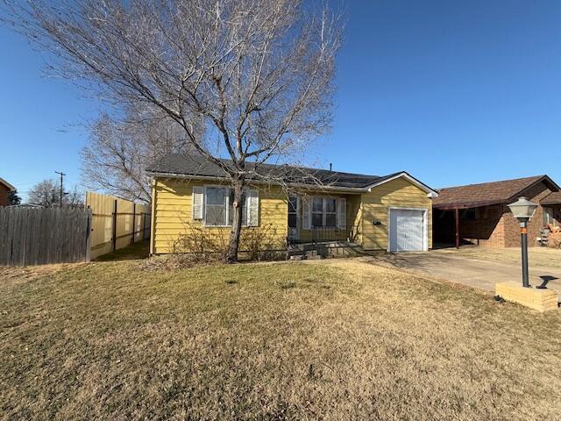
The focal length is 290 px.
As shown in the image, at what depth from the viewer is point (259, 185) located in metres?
11.2

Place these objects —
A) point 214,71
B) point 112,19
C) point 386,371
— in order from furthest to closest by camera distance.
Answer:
1. point 214,71
2. point 112,19
3. point 386,371

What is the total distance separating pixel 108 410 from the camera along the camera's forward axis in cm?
251

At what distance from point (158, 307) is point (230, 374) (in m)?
2.51

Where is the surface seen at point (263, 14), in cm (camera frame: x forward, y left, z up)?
(741, 43, 493)

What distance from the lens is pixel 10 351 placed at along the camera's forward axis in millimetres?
3492

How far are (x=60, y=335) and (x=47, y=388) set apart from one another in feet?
4.50

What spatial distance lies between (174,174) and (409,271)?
807 cm

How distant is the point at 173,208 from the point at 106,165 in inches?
567

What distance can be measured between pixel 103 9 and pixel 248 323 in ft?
22.5

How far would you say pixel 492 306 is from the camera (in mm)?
5477

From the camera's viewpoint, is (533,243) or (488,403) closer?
(488,403)

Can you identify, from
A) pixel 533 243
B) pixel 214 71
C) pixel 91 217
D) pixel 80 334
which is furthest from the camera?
pixel 533 243

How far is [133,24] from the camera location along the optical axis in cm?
650

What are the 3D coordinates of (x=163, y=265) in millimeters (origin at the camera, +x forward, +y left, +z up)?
(8695, 3451, -1616)

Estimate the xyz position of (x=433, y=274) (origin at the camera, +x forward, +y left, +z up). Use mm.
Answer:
(8352, -4333, -1825)

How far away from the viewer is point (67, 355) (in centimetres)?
340

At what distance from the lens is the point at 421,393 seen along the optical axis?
114 inches

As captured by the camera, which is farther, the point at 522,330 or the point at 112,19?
the point at 112,19

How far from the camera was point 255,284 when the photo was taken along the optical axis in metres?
6.58

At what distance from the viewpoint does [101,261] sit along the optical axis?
31.8ft

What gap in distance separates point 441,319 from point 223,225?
7.71m

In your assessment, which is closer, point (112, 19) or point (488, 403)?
point (488, 403)
